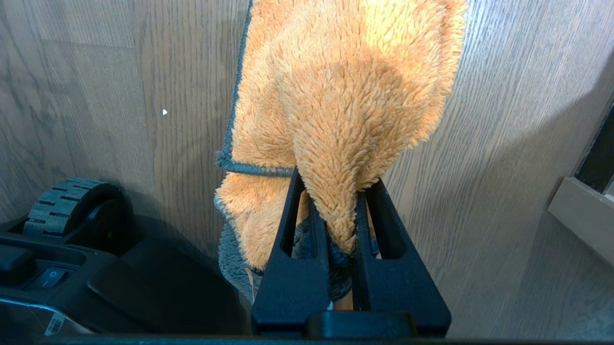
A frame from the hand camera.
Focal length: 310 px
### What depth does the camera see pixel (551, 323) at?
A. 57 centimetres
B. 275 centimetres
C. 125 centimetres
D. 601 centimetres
A. 57 centimetres

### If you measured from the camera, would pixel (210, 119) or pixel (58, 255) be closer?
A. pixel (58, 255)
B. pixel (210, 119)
A. pixel (58, 255)

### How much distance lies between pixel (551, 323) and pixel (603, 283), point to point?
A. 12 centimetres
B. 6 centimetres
A. 12 centimetres

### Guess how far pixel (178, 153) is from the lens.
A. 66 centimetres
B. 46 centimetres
B. 46 centimetres

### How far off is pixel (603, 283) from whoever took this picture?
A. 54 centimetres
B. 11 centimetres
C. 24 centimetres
A. 54 centimetres

